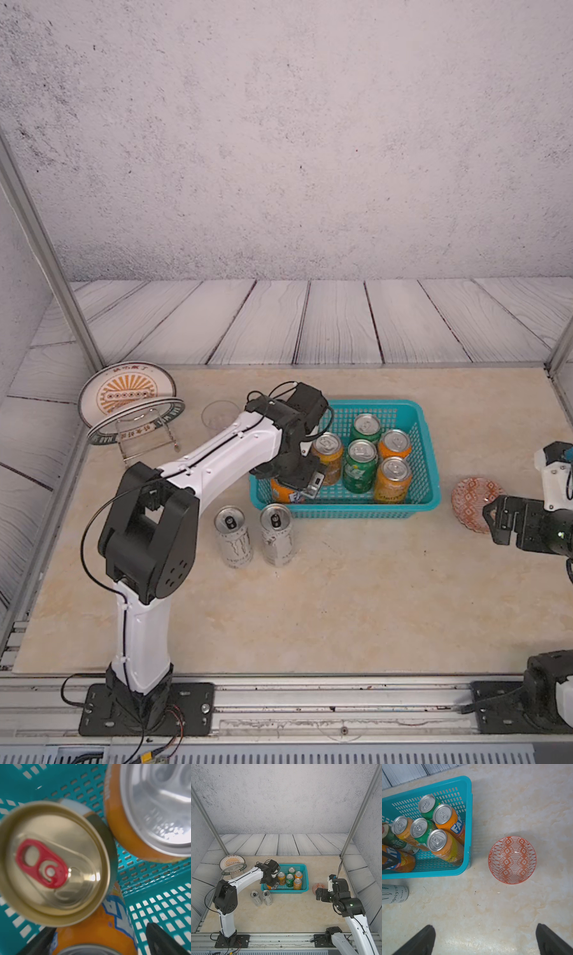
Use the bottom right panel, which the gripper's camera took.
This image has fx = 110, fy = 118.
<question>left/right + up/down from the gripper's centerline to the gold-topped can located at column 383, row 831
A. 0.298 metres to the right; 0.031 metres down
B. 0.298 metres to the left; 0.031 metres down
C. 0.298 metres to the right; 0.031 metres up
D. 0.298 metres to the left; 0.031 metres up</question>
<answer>D. 0.298 metres to the left; 0.031 metres up</answer>
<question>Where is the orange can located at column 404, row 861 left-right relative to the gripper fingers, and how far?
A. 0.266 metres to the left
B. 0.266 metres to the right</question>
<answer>A. 0.266 metres to the left</answer>
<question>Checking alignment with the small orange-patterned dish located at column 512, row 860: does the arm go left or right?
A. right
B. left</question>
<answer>A. right</answer>
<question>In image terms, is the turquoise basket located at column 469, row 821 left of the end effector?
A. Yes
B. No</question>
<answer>A. Yes</answer>
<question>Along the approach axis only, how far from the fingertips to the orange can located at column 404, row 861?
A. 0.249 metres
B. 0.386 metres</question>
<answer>A. 0.249 metres</answer>
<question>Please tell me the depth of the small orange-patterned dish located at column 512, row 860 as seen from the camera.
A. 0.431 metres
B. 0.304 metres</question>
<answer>B. 0.304 metres</answer>
